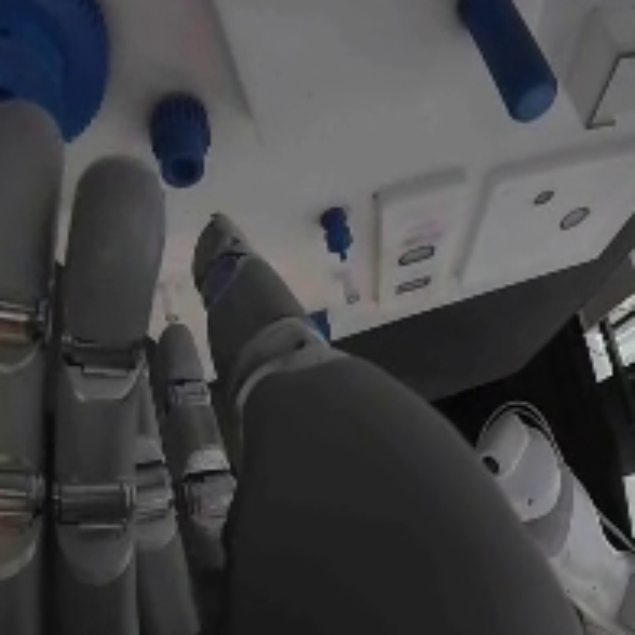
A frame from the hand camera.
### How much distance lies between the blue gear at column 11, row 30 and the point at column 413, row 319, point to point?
About 14 inches

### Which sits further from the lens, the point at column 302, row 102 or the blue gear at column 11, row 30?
The point at column 302, row 102

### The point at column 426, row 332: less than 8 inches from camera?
No

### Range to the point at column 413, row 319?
About 15 inches

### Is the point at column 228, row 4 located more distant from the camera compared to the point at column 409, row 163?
No

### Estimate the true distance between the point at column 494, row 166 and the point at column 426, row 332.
About 8 inches

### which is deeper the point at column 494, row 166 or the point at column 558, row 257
The point at column 558, row 257

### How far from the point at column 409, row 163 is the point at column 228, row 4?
About 5 inches

